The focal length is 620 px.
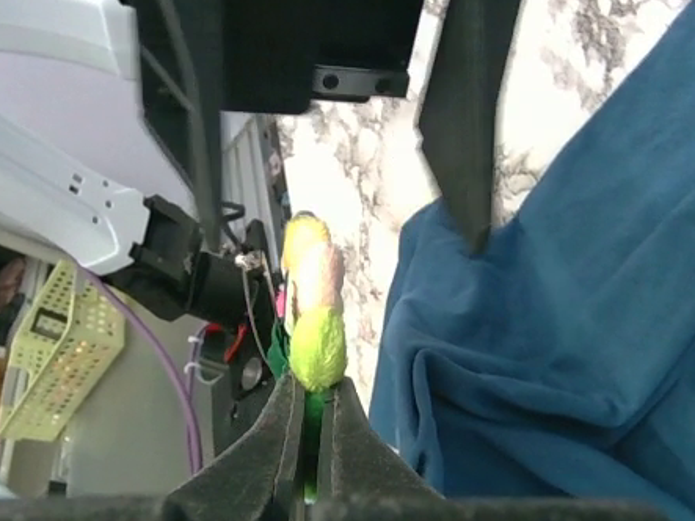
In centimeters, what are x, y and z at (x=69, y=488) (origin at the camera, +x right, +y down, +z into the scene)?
(-39.0, 32.0, 83.5)

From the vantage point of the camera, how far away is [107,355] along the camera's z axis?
860 millimetres

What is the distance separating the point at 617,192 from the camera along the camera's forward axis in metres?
0.33

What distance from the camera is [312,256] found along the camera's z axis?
140 millimetres

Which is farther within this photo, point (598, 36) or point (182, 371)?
point (182, 371)

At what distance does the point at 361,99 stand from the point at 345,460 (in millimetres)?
176

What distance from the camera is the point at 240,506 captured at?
0.07 m

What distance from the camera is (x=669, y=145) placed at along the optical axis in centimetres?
31.8

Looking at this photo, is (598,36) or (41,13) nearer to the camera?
(41,13)

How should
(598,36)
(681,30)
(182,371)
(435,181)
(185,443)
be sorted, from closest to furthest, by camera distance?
1. (435,181)
2. (681,30)
3. (598,36)
4. (185,443)
5. (182,371)

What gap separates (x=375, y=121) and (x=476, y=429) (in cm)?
37.1

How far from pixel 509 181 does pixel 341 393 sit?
305mm

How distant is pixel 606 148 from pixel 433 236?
108 mm

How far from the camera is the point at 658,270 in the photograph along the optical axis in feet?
0.89

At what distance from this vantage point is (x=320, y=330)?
13.1cm

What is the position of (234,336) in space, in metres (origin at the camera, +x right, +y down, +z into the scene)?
(-0.112, 0.076, 0.604)

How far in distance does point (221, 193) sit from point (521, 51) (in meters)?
0.35

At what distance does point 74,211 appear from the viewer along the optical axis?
0.46 metres

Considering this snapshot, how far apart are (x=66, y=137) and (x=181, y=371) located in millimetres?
327

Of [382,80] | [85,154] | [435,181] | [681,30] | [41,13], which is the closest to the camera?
[435,181]

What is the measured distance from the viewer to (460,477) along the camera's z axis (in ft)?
0.78

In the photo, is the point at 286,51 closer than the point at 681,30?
Yes

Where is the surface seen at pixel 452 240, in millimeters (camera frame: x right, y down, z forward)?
(59, -10, 345)
